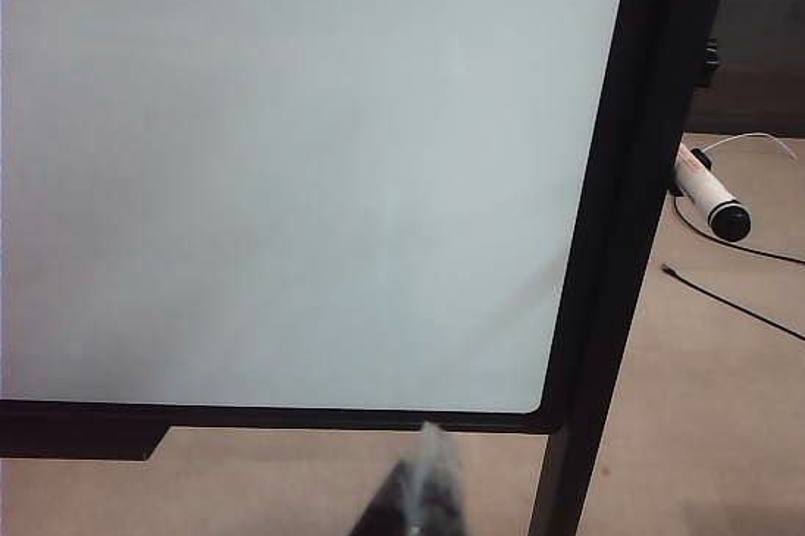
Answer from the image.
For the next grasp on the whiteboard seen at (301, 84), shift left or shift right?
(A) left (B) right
A
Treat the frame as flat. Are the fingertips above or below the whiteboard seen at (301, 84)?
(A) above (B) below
B
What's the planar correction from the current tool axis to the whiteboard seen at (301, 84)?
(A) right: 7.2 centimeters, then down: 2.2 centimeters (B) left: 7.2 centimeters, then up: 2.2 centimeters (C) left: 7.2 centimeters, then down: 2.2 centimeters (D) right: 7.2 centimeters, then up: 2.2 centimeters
C
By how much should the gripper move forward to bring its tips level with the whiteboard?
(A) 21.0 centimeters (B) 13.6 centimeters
A
